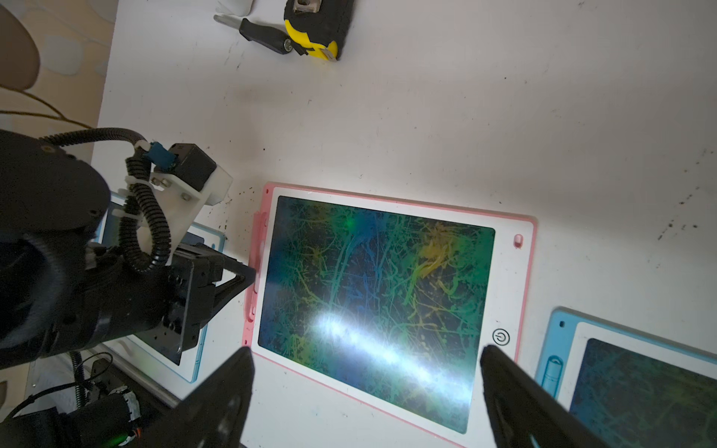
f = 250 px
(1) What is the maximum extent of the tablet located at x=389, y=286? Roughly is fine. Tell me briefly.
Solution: Lengthwise, the tablet located at x=389, y=286 comes in at around 28 cm.
